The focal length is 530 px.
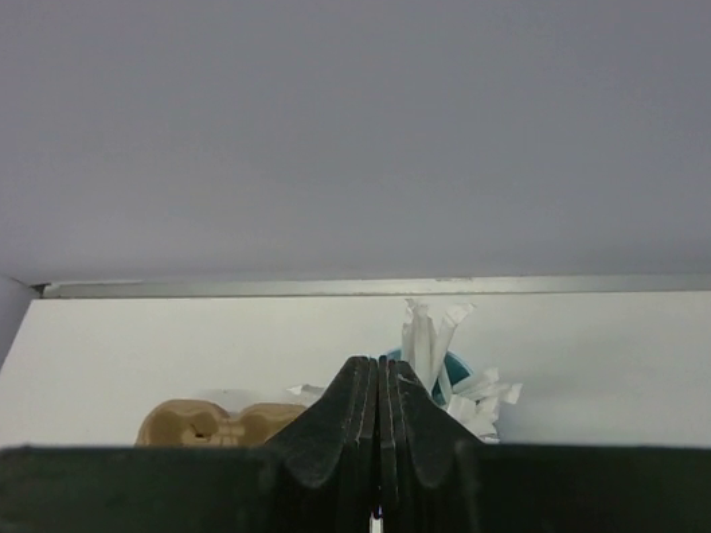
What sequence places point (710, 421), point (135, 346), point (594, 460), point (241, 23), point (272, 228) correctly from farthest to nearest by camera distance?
1. point (135, 346)
2. point (272, 228)
3. point (710, 421)
4. point (241, 23)
5. point (594, 460)

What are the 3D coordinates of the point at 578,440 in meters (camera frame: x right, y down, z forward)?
(0.210, 0.164, 0.484)

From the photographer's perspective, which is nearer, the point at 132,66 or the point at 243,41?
the point at 243,41

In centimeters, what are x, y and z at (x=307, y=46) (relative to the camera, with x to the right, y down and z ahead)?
(-3.2, -14.8, 36.2)

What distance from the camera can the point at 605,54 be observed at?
328mm

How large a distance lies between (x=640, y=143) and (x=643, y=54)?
0.281 ft

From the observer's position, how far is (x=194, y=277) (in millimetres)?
735

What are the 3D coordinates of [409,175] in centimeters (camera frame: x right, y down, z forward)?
(4.8, -8.0, 47.0)

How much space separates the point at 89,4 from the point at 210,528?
1.358 feet

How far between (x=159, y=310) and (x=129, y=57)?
1.355 feet

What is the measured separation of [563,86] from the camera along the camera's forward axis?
35.7 cm

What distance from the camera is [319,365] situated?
61.4 centimetres

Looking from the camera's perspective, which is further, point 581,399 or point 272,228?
point 272,228

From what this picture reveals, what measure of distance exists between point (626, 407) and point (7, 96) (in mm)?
614

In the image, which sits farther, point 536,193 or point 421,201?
point 421,201

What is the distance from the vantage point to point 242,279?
2.337ft

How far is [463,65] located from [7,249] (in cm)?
68.3

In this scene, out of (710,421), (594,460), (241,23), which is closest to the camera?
(594,460)

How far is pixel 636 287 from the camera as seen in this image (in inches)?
21.34

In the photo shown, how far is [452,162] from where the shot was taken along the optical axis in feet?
1.462

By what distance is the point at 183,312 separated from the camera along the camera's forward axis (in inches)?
28.25

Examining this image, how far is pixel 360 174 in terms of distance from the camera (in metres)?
0.478

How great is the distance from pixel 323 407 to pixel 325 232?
48.3 centimetres
